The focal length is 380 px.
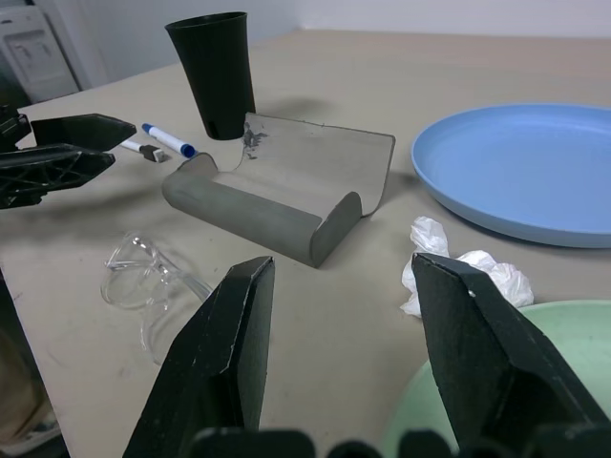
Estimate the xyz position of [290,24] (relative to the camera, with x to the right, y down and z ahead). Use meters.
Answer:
(-0.031, -0.528, 0.949)

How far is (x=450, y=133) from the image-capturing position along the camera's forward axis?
0.986 ft

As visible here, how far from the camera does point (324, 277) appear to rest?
21.7 cm

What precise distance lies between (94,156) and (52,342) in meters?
0.112

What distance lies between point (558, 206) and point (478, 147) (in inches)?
3.23

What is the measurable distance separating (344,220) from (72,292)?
0.178 meters

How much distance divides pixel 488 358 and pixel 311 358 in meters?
0.121

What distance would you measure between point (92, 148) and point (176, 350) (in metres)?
0.285

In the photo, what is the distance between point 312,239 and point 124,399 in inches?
4.74

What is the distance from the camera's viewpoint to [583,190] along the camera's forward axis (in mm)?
244

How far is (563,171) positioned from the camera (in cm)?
26.1

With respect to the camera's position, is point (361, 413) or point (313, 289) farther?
point (313, 289)

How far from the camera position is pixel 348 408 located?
0.507 feet

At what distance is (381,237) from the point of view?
9.37 inches

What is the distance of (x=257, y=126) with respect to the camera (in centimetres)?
32.3

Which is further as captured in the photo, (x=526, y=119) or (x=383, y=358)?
(x=526, y=119)

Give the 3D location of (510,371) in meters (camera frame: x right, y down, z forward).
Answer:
(0.034, 0.023, 0.060)

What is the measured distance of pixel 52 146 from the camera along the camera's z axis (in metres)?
0.229

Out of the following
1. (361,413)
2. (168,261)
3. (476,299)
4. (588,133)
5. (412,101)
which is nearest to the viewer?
(476,299)

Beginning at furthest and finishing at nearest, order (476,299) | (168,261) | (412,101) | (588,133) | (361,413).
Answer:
(412,101) > (588,133) > (168,261) > (361,413) > (476,299)

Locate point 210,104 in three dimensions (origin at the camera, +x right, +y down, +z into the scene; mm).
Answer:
(-93, -128, 378)

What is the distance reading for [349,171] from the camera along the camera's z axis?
0.274 metres

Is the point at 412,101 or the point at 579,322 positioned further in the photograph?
the point at 412,101
